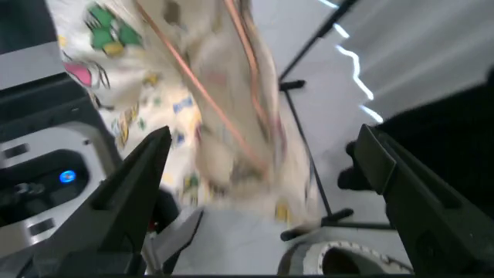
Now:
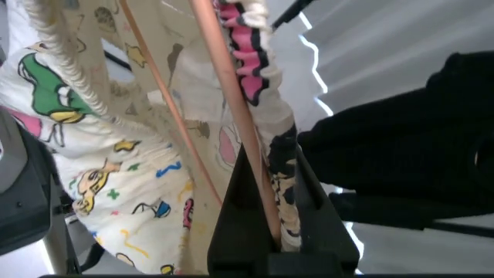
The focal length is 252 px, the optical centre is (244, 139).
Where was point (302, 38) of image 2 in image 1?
[340, 48]
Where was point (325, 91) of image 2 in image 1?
[370, 98]
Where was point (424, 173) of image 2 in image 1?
[491, 174]
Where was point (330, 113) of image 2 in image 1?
[379, 118]
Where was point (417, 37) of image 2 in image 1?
[468, 28]
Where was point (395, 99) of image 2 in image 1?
[448, 98]
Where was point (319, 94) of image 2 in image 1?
[364, 101]
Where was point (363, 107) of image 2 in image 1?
[413, 110]
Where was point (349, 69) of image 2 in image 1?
[393, 71]
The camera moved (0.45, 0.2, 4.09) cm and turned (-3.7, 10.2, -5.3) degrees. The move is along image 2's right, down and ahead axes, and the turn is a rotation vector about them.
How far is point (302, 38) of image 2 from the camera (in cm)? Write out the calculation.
In image 1: (340, 48)
Lens distortion: small
Without the rotation = (340, 48) rotated by (3.7, -10.2, 5.3) degrees = (301, 42)
Parallax in y = 42 - 38 = 4 px, too small to triangulate
Depth ≈ 153.7 cm
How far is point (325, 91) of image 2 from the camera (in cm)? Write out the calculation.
In image 1: (370, 98)
Lens distortion: small
Without the rotation = (370, 98) rotated by (3.7, -10.2, 5.3) degrees = (323, 94)
Parallax in y = 94 - 91 = 3 px, too small to triangulate
Depth ≈ 150.7 cm
